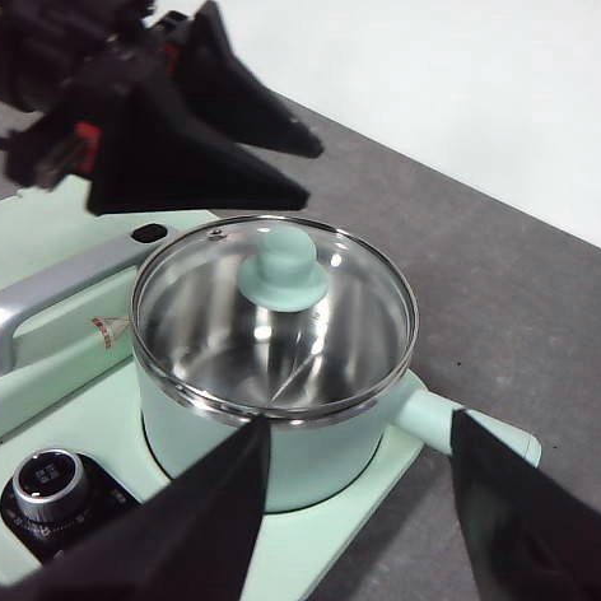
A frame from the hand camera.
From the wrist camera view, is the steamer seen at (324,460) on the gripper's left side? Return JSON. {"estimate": true}
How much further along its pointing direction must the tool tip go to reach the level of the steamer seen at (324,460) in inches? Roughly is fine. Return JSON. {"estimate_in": 6}
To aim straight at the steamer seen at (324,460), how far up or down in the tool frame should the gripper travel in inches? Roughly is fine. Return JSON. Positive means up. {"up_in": -5}
